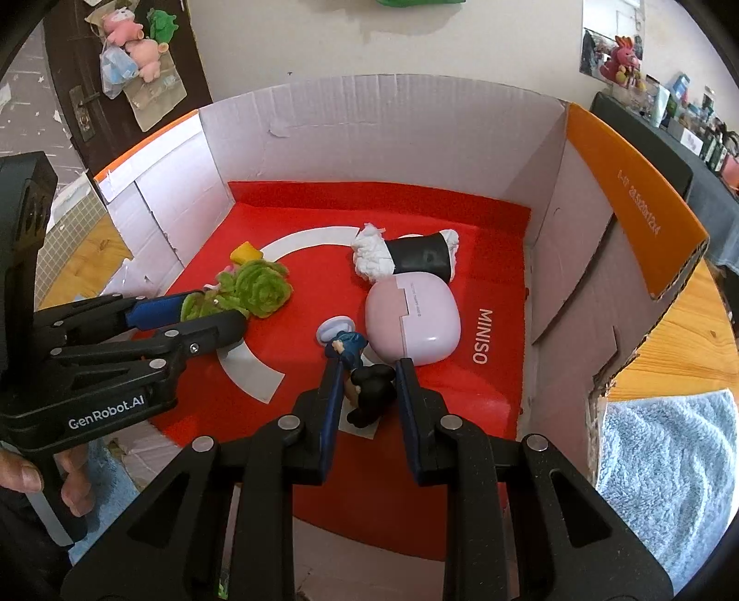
Question: If the robot picked up the cardboard box at (583, 199), would it need to carry it left or right to reach the pink case at (411, 314)?
Answer: left

Question: The pink case at (411, 314) remains still. In the picture, must the cardboard box at (583, 199) travel down or up to get to it?
Answer: down

Question: Quick check: is the pink case at (411, 314) less than 10 centimetres wide? Return a boolean.
Answer: true

